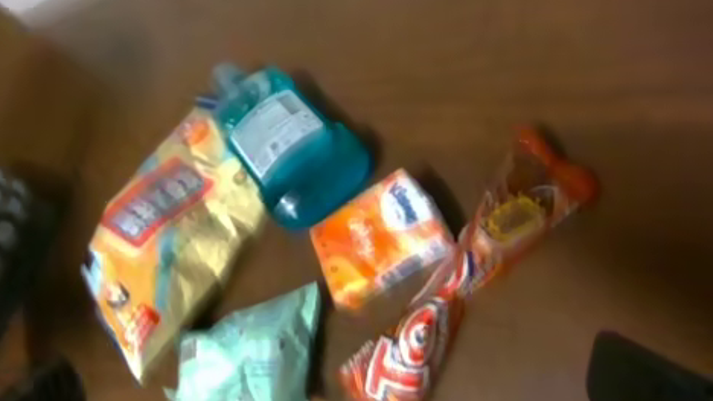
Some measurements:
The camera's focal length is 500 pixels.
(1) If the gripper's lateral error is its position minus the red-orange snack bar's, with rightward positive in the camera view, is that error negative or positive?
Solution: negative
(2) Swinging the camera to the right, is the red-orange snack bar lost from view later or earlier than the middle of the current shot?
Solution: later
